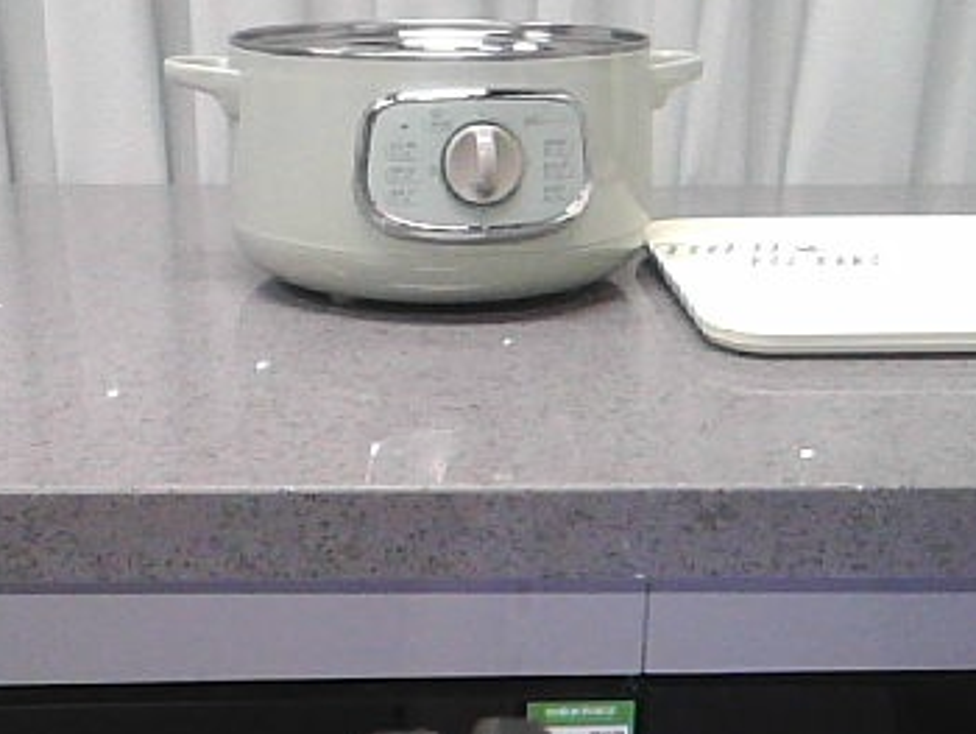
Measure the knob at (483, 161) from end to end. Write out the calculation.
Real size ≈ 3.9 cm
Opposite edges: (483, 124), (483, 205)
Apparent size = 205 - 124 = 81 px
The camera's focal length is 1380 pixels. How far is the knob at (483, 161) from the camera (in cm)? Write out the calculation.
Distance from the camera = focal length · real size / apparent size = 1380 · 3.9 / 81 = 66.4 cm
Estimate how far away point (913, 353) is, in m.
0.675
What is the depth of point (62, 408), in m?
0.601
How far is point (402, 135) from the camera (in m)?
0.680
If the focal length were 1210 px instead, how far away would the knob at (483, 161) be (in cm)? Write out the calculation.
Distance from the camera = focal length · real size / apparent size = 1210 · 3.9 / 81 = 58.3 cm
